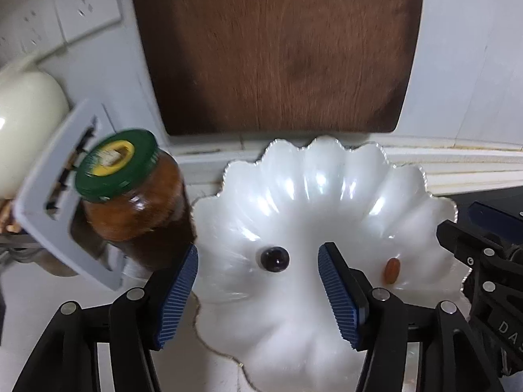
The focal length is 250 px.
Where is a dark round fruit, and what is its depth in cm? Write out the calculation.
Pixel: (275, 259)
Endpoints: (260, 259), (289, 259)
Apparent span = 289 - 260 = 29 px
Physical span ≈ 2.8 cm
Distance = focal length × physical span / apparent span = 250 × 2.8 / 29 = 24.1 cm
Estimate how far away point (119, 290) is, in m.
0.24
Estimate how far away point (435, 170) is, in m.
0.32
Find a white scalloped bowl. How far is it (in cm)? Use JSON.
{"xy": [313, 348], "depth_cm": 18.3}
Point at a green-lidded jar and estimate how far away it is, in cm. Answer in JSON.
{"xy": [129, 188], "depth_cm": 16.3}
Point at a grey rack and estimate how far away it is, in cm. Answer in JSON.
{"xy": [57, 208], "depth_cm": 16.1}
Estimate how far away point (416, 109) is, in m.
0.26
